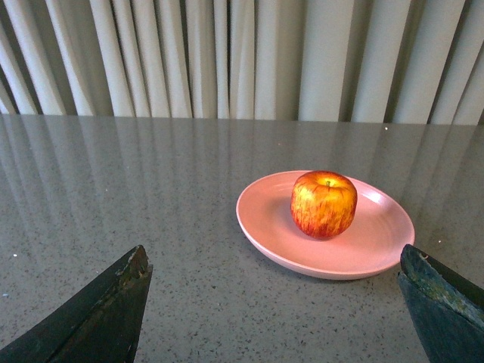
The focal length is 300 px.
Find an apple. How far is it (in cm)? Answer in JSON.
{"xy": [325, 196], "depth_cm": 30.1}
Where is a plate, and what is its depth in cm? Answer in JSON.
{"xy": [368, 249], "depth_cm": 32.2}
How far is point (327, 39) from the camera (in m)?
0.627
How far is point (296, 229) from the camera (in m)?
0.349
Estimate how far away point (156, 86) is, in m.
0.692
